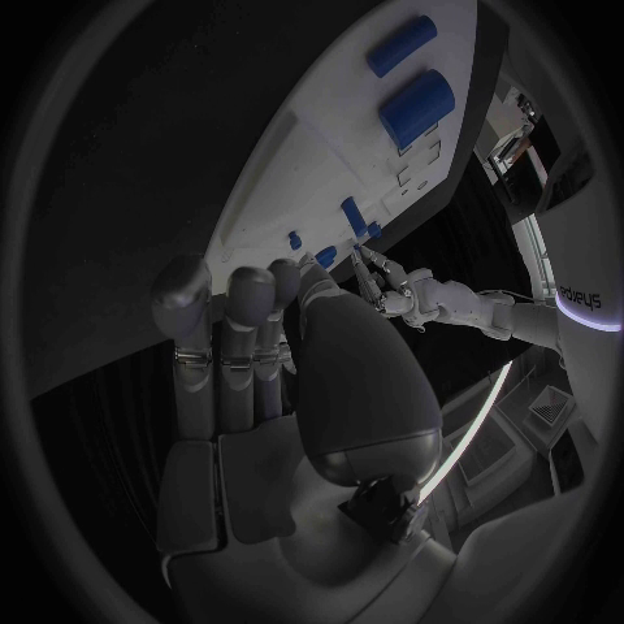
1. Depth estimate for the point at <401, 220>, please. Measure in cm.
42 cm.
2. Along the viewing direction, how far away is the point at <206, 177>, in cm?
9 cm.
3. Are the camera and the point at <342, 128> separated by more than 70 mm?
Yes.
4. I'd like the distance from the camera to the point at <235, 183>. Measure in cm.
11 cm.
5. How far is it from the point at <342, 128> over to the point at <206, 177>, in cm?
10 cm.
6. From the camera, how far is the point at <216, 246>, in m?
0.15 m.
